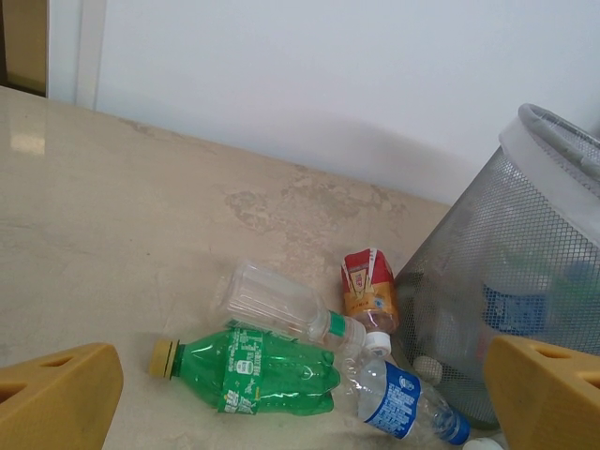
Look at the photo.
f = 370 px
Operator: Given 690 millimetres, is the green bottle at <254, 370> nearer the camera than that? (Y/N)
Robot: Y
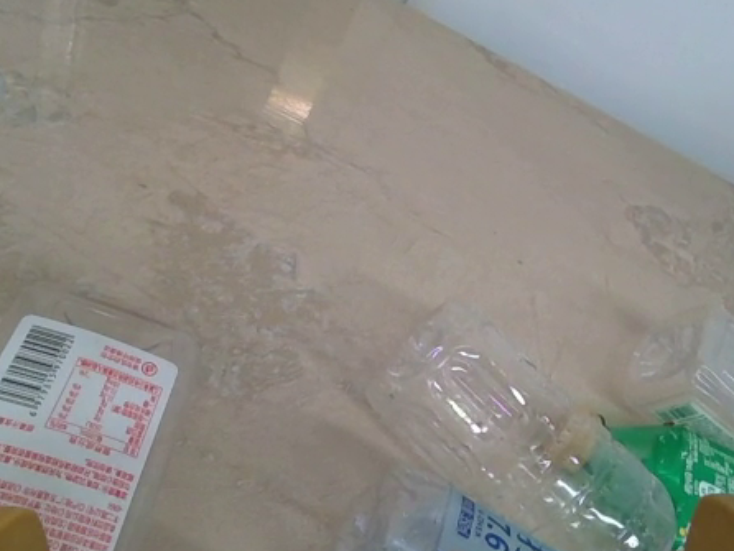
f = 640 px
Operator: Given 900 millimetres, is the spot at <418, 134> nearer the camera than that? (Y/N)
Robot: Y
